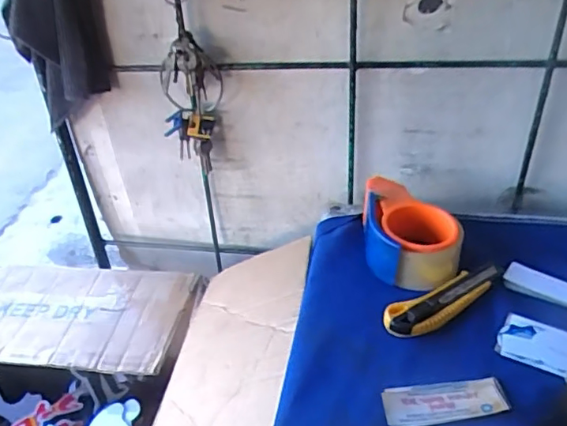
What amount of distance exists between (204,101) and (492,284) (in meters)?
0.406

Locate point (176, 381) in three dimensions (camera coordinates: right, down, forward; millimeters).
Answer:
(-128, 201, 648)

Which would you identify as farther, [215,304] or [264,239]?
[264,239]

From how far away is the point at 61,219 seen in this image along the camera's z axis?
2416 millimetres

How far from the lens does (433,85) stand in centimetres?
64.7

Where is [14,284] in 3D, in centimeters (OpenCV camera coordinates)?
(-42.5, 11.4, 84.0)

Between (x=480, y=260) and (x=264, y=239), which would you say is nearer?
(x=480, y=260)

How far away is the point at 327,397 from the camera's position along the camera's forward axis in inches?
19.93

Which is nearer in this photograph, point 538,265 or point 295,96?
point 538,265

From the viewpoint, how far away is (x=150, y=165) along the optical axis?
81.9 cm

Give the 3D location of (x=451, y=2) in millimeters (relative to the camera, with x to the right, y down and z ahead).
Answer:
(180, -227, 602)

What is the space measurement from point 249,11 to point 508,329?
46.2cm

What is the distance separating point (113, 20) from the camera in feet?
2.249

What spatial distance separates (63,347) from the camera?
0.732m

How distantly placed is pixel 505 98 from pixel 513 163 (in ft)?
0.301

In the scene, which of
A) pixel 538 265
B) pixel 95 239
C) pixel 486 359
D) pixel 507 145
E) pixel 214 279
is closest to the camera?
pixel 486 359

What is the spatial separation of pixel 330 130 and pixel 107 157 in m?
0.344

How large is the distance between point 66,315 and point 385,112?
0.528m

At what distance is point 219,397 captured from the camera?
606mm

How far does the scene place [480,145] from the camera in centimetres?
69.2

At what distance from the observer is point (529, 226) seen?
668mm

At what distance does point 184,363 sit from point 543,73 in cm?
53.1

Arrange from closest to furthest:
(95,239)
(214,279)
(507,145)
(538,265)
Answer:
1. (538,265)
2. (507,145)
3. (214,279)
4. (95,239)
